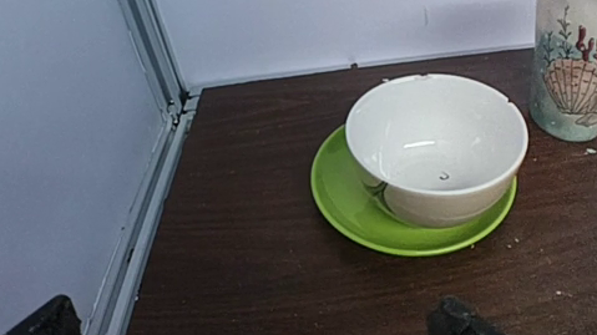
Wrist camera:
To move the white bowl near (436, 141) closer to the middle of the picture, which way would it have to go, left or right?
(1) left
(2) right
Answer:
1
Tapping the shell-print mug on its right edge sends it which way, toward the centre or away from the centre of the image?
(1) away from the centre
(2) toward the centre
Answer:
2
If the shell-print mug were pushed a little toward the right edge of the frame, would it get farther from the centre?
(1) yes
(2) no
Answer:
1
